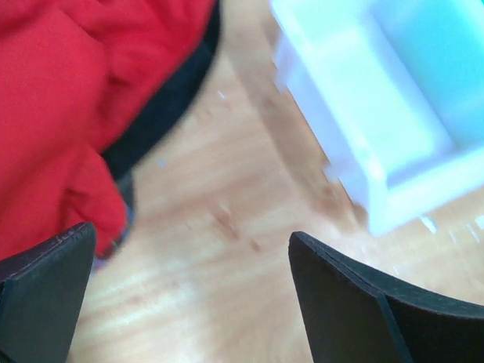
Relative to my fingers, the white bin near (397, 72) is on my right.
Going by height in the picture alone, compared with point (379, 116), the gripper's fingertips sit lower.
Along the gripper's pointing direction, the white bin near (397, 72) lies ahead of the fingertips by 7.6in.
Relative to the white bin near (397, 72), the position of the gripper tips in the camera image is lower.
